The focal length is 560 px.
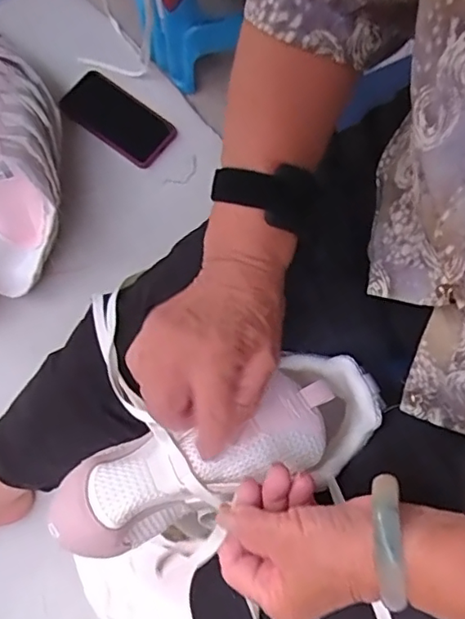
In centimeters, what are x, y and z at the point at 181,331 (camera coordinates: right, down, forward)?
(-2.9, 1.3, 32.1)

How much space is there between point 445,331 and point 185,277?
7.87 inches

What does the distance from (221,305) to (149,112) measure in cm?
61.6

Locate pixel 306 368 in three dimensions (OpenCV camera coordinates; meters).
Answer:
(0.056, 0.046, 0.428)

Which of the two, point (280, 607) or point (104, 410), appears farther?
point (104, 410)

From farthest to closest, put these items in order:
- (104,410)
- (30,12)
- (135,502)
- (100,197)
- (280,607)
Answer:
(30,12)
(100,197)
(104,410)
(135,502)
(280,607)

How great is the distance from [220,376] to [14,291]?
1.760 feet

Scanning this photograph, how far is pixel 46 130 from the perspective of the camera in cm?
74.0

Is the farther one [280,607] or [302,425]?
[302,425]

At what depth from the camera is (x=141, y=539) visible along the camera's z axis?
383mm

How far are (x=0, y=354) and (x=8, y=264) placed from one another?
0.396ft

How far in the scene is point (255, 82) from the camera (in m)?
0.317

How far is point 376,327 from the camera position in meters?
0.439

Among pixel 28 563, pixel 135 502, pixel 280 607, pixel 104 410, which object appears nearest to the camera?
pixel 280 607

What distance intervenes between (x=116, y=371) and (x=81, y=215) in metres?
0.445

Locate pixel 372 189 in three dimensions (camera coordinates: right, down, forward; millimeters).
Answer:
(98, -84, 399)

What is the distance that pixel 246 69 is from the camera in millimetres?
321

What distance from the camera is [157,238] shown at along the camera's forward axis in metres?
0.842

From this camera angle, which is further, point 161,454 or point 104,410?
point 104,410

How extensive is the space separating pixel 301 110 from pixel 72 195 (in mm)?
539

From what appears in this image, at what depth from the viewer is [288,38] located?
308 mm

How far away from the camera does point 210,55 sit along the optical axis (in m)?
0.836

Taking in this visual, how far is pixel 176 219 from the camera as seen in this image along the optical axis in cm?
84.7
